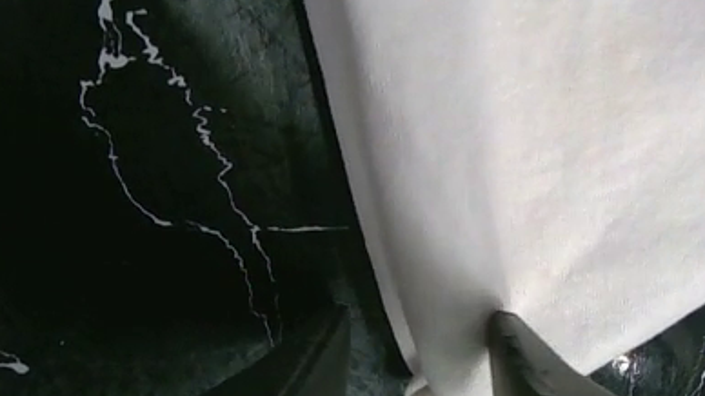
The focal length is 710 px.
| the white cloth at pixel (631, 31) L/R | right |
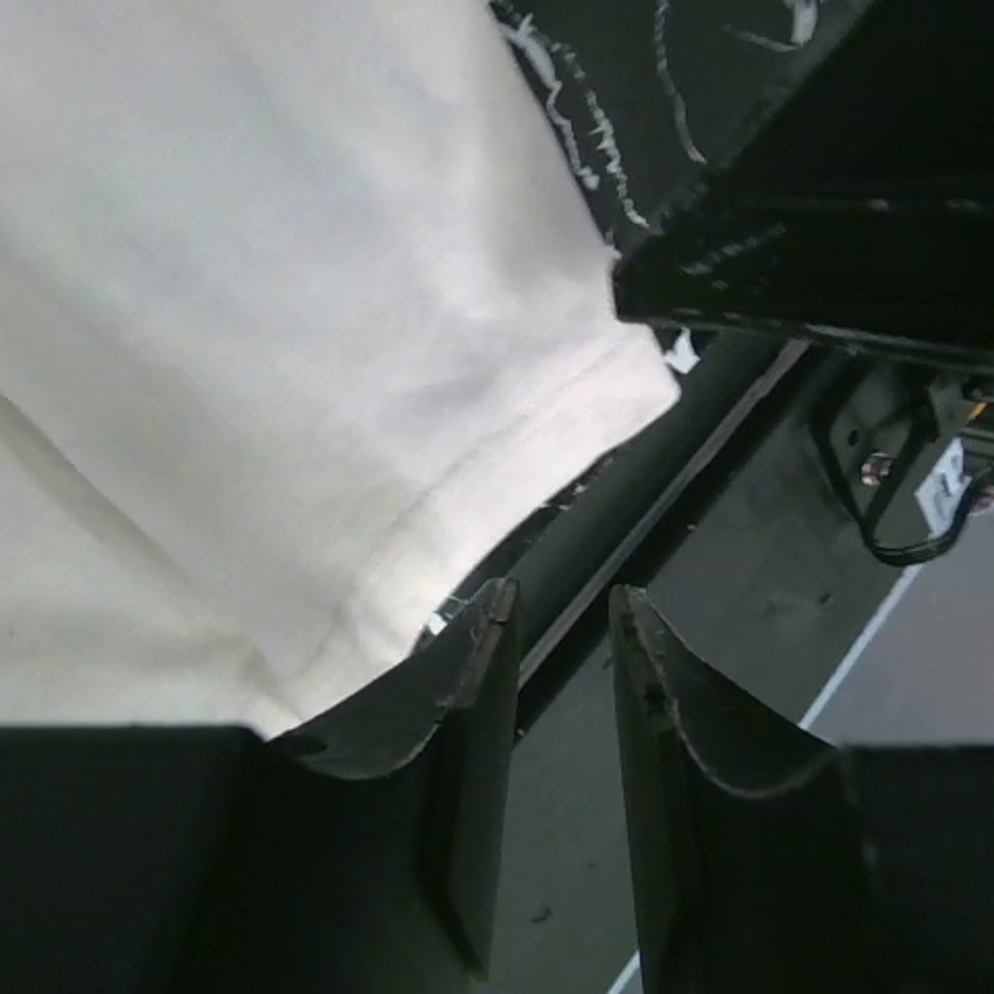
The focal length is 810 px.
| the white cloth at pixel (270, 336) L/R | left |
